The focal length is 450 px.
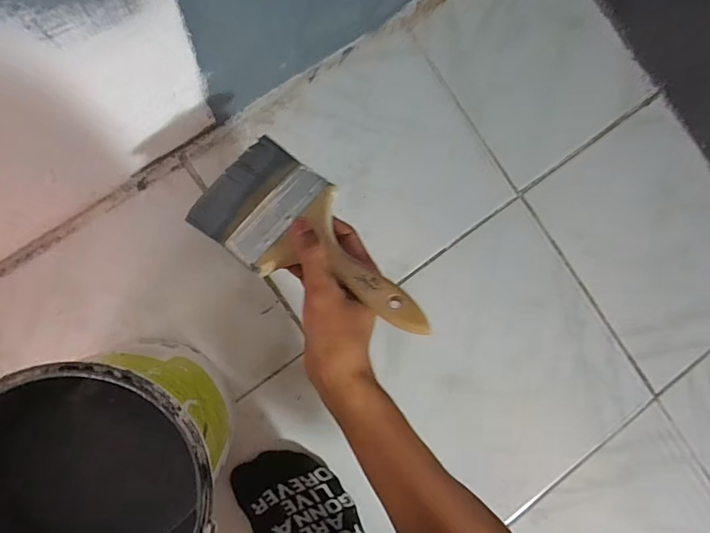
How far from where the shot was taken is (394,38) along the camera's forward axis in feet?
1.736

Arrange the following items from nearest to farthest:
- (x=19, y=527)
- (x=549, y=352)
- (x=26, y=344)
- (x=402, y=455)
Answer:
(x=402, y=455) → (x=19, y=527) → (x=26, y=344) → (x=549, y=352)

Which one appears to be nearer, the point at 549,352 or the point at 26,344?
the point at 26,344

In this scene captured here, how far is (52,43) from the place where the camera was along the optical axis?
263 millimetres

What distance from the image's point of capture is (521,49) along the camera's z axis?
548mm

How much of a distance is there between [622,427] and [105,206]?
63.6cm

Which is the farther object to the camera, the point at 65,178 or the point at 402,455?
the point at 65,178

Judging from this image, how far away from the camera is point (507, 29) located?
0.548 meters

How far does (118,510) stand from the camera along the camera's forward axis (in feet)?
1.376

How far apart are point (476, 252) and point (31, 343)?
48.2cm

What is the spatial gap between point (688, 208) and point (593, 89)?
199 mm

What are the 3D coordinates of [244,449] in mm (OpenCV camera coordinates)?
(-116, 193, 477)

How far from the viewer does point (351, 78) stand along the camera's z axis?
51.5cm

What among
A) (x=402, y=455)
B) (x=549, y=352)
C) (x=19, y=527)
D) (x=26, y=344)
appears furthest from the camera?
(x=549, y=352)

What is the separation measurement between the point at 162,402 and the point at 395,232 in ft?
1.003

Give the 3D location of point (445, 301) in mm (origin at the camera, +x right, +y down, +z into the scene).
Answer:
(103, 39, 513)

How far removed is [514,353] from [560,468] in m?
0.142

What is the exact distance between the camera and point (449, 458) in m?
0.510

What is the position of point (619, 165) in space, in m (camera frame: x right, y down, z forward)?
(0.340, -0.130, 0.583)

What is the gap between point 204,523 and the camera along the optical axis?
0.303 metres

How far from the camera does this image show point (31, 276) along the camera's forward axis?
46.1 centimetres

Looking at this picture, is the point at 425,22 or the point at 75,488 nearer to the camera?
the point at 75,488

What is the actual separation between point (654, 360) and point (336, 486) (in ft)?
1.368
